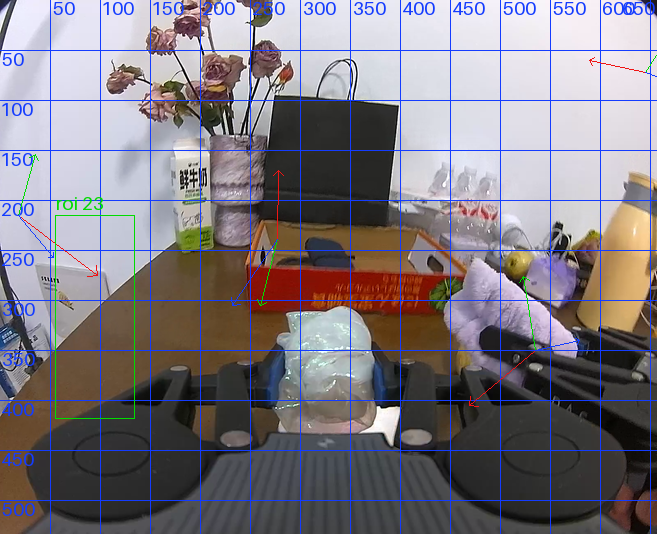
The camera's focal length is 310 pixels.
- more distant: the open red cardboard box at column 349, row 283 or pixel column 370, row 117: Pixel column 370, row 117
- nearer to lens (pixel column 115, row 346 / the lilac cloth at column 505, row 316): The lilac cloth at column 505, row 316
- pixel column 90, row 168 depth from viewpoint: 668 mm
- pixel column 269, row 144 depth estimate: 568 mm
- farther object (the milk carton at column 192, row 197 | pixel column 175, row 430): The milk carton at column 192, row 197
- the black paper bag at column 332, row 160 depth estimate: 579 mm
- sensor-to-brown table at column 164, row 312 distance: 390 mm
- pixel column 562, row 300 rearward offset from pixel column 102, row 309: 121 mm
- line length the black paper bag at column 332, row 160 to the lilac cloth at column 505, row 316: 492 mm
